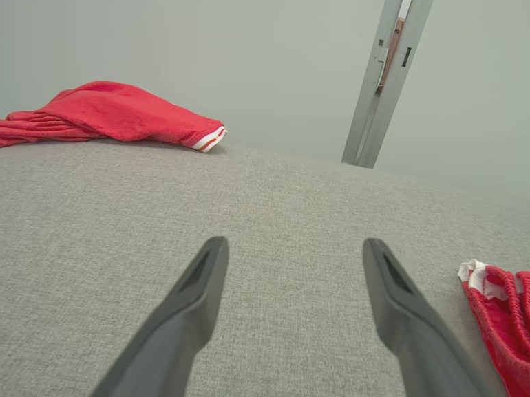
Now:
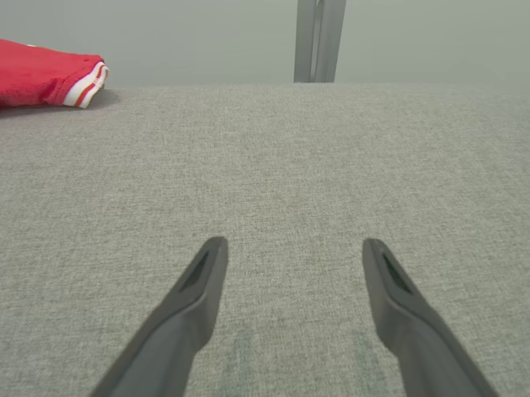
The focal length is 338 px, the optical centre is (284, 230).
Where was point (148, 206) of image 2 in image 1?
[246, 217]
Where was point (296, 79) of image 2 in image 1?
[344, 160]
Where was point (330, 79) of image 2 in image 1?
[370, 165]
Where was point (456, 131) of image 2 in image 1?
[452, 217]
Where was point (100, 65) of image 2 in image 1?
[222, 128]
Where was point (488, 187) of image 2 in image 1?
[463, 254]
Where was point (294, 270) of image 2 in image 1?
[329, 270]
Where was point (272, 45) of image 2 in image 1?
[330, 131]
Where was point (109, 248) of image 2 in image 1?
[223, 234]
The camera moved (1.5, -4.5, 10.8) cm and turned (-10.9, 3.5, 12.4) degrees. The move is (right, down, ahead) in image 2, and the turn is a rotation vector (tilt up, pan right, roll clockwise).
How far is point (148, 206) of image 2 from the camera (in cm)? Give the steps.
Match in image 1: (246, 217)
Lens distortion: small
With the camera's turn undone = (246, 217) rotated by (10.9, -3.5, -12.4) degrees = (215, 163)
Parallax in x = 215 - 148 = 67 px
Pixels from centre = 215 - 284 = -69 px
Depth = (focal length * move right - pixels from centre * move ahead) / parallax = (338 * 1.5 - (-69) * 10.8) / 67 = (507 - (-745.2)) / 67 = 1252.2 / 67 = 18.7 cm
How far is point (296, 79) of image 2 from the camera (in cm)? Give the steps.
Match in image 1: (344, 160)
Lens distortion: small
With the camera's turn undone = (344, 160) rotated by (10.9, -3.5, -12.4) degrees = (302, 81)
Parallax in x = 302 - 296 = 6 px, too small to triangulate
Depth by eye: about 63.9 cm
